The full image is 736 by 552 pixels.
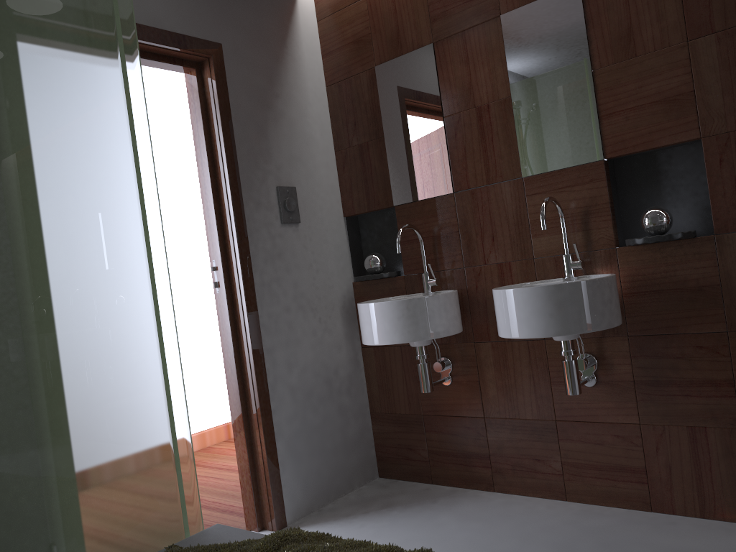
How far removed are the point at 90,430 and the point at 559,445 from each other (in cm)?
180

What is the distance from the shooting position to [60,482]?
123cm

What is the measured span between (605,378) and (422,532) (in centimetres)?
88

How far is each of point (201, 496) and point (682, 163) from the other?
260 centimetres

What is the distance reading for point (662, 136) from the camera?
7.05 ft

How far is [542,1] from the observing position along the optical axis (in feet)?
7.75

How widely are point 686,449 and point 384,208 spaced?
61.5 inches

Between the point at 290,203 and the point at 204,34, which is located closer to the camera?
the point at 204,34

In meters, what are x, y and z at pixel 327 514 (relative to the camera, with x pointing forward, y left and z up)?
(2.68, 0.17, -1.01)

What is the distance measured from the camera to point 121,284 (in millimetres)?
1373

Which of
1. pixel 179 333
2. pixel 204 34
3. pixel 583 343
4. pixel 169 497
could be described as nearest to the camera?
pixel 169 497

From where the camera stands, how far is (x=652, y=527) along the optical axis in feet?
7.09

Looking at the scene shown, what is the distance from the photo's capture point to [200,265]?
170 inches

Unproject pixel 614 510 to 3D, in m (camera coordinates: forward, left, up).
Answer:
(2.33, -0.90, -0.86)

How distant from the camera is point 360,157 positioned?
2.98 meters

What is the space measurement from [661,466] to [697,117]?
120cm

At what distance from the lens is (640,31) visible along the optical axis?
7.10 feet

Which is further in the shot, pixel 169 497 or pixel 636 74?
pixel 636 74

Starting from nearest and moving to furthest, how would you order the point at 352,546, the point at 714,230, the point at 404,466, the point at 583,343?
the point at 352,546 → the point at 714,230 → the point at 583,343 → the point at 404,466

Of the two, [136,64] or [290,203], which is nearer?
[136,64]

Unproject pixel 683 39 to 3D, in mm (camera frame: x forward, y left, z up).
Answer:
(2082, -1032, 774)

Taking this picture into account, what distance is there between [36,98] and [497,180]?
1734mm

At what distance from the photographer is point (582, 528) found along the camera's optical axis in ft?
7.29
